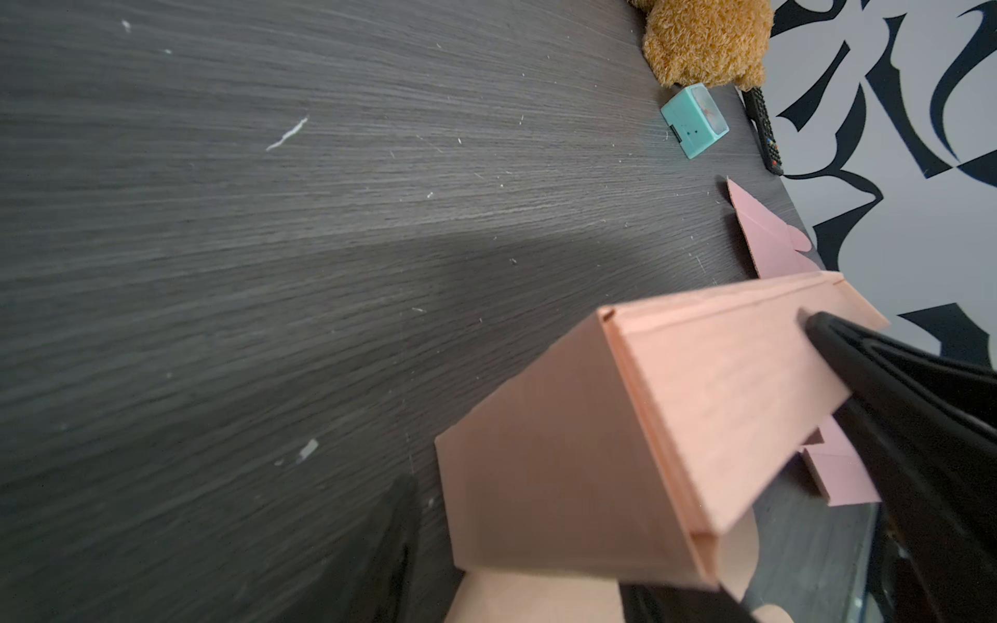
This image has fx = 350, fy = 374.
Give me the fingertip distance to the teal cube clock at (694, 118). about 38.6 cm
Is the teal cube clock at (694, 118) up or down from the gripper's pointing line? up
